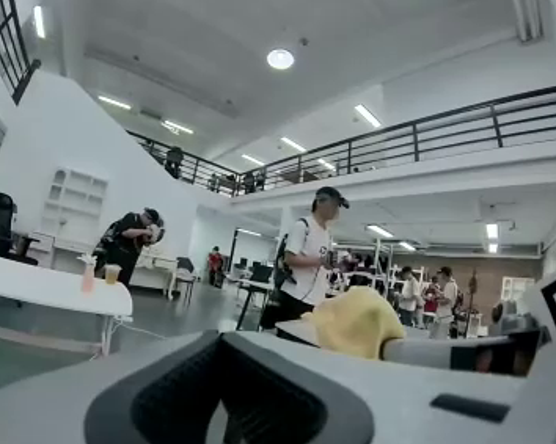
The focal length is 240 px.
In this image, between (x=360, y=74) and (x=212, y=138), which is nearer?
(x=360, y=74)

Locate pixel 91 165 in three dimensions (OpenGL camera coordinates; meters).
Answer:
(-3.141, 0.994, -3.146)

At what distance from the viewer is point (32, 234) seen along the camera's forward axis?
7.463ft

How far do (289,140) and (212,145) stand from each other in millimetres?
3362

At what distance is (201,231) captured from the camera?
6567 mm

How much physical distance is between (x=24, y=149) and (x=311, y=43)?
6060 millimetres

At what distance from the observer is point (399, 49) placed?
4164mm

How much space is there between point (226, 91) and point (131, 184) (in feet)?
14.910

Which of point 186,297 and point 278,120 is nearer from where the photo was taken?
point 186,297

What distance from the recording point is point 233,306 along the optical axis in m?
4.730

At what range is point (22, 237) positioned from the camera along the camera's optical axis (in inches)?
68.21

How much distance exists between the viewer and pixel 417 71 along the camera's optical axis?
4.250 meters

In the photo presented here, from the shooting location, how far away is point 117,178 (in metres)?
3.496

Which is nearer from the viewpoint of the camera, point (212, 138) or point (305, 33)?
point (305, 33)

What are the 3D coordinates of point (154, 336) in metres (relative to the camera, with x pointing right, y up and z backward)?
(-1.276, -1.277, -2.163)

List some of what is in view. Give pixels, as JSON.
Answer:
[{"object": "cloth", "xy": [355, 323]}]

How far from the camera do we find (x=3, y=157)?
204.8cm

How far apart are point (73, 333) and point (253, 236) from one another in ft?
20.817
